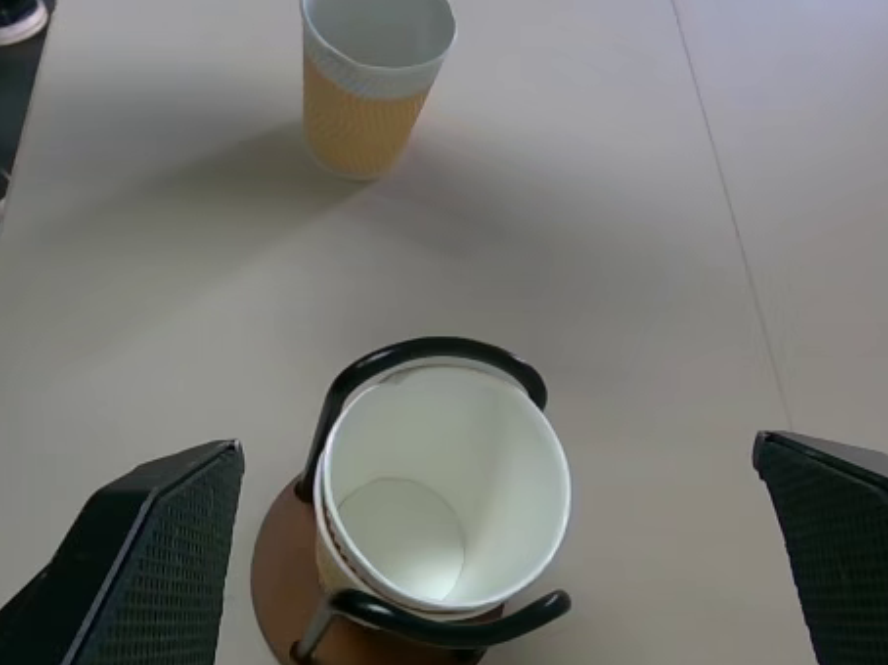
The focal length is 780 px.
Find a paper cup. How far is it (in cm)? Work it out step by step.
Location: (380, 28)
Opposite edges: (304, 70), (437, 70)
Apparent size = 437 - 304 = 133 px
True size ≈ 6.1 cm
Distance from the camera = focal length * true size / apparent size = 780 * 6.1 / 133 = 35.8 cm
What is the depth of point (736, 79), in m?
0.524
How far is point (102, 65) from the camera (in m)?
0.394
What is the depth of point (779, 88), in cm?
53.3
